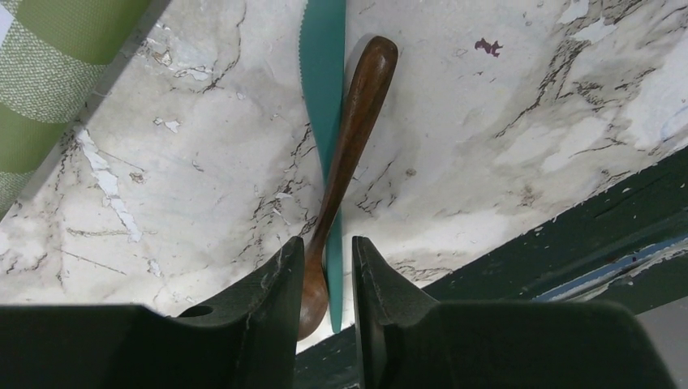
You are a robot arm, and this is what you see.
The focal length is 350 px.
From the end effector fingertips to the brown wooden spoon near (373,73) it is 7.2 cm.
Depth-wise, along the approach, the teal knife lies in front of the fingers by 2.7 cm.
